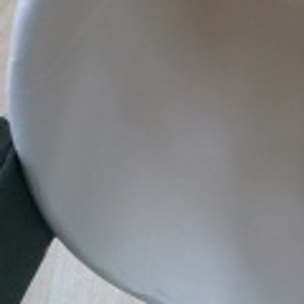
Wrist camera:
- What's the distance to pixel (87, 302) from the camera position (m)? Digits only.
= 0.212
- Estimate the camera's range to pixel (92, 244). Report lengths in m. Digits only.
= 0.087
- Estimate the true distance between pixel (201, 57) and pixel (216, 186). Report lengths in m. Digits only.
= 0.024
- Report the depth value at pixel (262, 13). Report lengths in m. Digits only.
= 0.106
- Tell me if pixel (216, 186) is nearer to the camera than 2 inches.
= No
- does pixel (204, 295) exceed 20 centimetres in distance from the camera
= No
